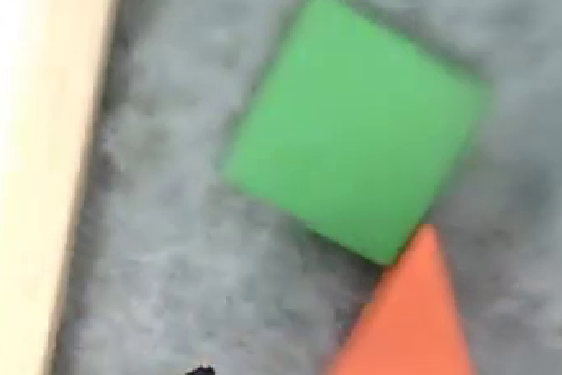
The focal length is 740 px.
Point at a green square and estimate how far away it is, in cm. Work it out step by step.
Location: (358, 125)
Edge pixels: (301, 219), (405, 39)
Size in the image = sqrt((405 - 301)^2 + (219 - 39)^2) = 208 px
Physical size ≈ 3.6 cm
Distance = focal length * physical size / size in the image = 740 * 3.6 / 208 = 12.8 cm
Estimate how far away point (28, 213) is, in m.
0.139
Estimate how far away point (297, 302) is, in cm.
14.9
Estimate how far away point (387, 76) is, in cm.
13.0
